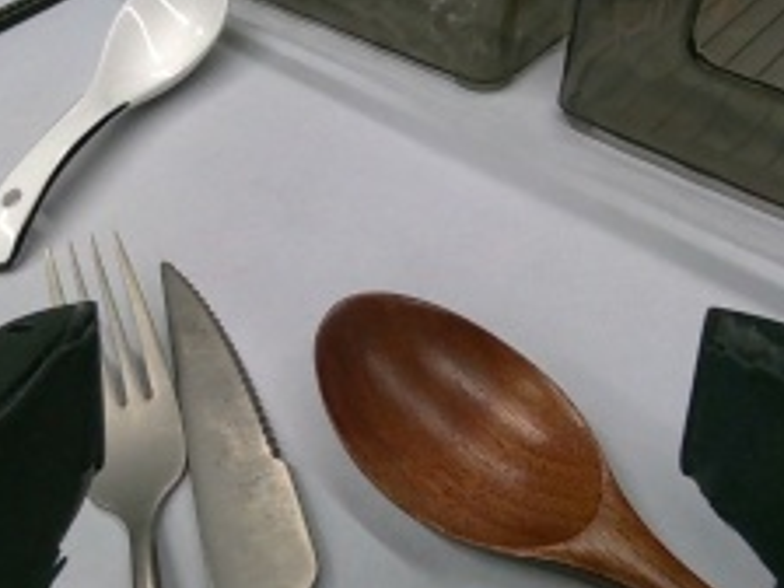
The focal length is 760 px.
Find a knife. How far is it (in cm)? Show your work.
Position in the image: (253, 530)
Edge pixels: (192, 491), (289, 473)
Size in pixels = sqrt((289 - 192)^2 + (491 - 473)^2) = 99 px
Real size: about 2.0 cm
Distance = focal length * real size / size in pixels = 760 * 2.0 / 99 = 15.4 cm
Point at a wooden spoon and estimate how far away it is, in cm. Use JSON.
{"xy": [463, 435], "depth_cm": 14.8}
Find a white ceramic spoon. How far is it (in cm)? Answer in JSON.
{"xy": [173, 15], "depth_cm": 26.2}
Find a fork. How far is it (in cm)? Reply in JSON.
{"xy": [141, 474], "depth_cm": 15.9}
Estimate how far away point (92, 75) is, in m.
0.275
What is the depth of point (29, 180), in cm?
21.5
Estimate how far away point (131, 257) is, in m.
0.208
